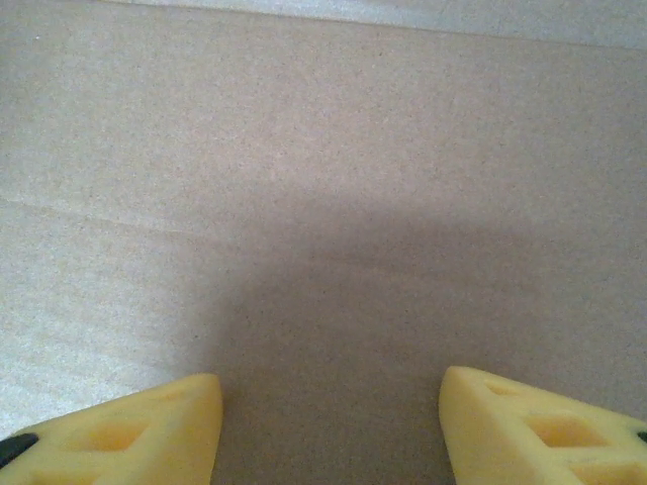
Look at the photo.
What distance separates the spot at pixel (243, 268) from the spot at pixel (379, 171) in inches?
Roughly 1.7 inches in a straight line.
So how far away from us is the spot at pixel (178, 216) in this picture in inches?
I'd estimate 4.4 inches.
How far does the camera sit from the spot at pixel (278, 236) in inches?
Around 4.2 inches.
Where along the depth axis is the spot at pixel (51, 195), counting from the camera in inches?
It's about 4.6 inches away.
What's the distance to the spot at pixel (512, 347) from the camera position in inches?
It's 3.7 inches away.
